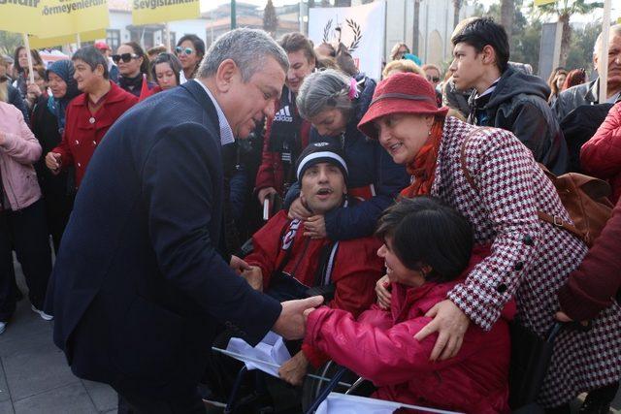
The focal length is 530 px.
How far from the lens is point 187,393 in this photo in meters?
2.00

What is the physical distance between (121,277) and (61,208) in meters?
3.51

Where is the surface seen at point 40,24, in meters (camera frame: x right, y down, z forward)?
(-2.83, -1.91, 5.59)

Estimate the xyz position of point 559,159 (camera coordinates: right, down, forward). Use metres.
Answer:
(1.28, -0.25, 2.75)

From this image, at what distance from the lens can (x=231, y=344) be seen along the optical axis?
264cm

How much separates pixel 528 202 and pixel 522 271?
0.24 metres

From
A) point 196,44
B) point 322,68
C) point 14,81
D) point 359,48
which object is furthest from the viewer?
point 14,81

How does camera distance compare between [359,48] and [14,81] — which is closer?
[359,48]

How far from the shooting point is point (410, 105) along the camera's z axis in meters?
2.06

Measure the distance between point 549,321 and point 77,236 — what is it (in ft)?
5.83

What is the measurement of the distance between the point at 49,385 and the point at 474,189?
3.05 m

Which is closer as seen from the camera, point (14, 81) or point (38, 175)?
point (38, 175)

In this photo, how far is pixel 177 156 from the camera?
5.26 ft

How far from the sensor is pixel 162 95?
6.03 ft

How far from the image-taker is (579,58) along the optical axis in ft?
120

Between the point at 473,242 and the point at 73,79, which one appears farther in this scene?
the point at 73,79

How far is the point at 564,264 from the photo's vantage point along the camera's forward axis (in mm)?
2012

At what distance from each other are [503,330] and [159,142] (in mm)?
1347

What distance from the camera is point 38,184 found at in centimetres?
441

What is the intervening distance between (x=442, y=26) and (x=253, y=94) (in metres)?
50.7

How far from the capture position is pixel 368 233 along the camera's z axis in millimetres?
2801

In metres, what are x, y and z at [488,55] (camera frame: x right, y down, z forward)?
(0.96, -0.82, 2.88)

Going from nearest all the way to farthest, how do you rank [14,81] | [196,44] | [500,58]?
[500,58] < [196,44] < [14,81]
